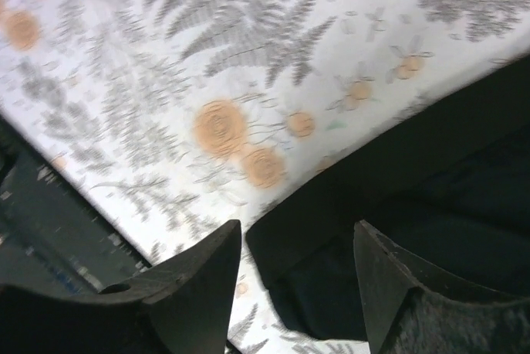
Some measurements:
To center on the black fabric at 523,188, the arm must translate right.
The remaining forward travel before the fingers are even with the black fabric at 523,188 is 45 millimeters.
